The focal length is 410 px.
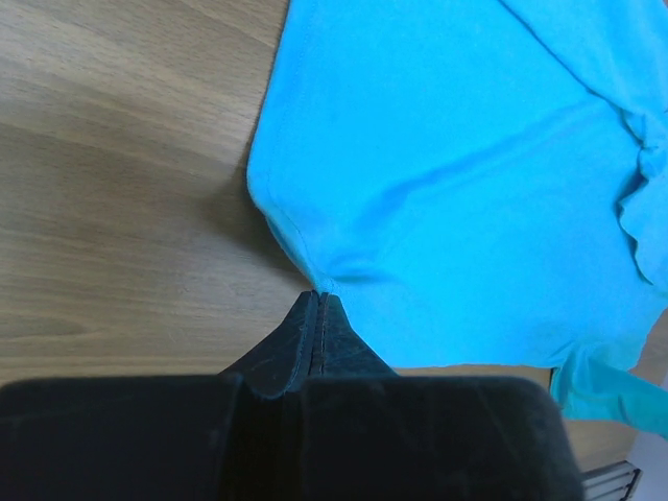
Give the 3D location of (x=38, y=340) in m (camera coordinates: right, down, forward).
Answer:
(-0.130, 0.037, 0.176)

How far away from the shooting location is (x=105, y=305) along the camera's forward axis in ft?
0.609

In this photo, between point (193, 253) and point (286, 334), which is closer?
point (286, 334)

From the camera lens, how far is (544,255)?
358 millimetres

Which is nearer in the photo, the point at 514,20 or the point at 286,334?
the point at 286,334

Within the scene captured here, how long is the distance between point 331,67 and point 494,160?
14.3 centimetres

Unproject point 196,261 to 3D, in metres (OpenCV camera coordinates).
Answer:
(-0.069, 0.002, 0.202)

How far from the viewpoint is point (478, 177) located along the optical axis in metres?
0.285

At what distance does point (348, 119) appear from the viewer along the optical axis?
22.1 cm

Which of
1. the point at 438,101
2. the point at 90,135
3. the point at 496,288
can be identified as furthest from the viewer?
the point at 496,288

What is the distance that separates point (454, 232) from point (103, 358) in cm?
22.7

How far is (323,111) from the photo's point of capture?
212mm

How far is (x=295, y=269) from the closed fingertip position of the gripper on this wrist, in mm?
86

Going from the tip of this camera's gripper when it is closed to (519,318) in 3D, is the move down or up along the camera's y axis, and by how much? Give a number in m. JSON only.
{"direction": "down", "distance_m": 0.040}

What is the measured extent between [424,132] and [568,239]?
0.208m

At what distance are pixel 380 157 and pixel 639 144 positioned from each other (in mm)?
305

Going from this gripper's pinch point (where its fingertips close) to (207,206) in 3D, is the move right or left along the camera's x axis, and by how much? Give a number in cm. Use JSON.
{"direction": "left", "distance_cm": 5.7}

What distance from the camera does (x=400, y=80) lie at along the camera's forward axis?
0.231m

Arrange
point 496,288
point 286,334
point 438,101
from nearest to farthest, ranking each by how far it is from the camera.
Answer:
point 286,334 → point 438,101 → point 496,288

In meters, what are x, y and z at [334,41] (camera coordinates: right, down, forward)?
(-0.001, -0.108, 0.204)

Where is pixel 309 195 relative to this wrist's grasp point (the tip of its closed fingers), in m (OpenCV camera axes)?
(-0.009, -0.049, 0.072)

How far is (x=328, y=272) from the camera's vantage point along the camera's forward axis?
239 millimetres

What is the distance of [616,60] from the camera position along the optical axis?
0.323m

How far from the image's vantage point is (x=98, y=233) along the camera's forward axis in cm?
17.5

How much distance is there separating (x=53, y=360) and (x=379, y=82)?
211 millimetres

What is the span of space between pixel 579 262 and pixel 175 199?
37.5 cm

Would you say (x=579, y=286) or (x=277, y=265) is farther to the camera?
(x=579, y=286)
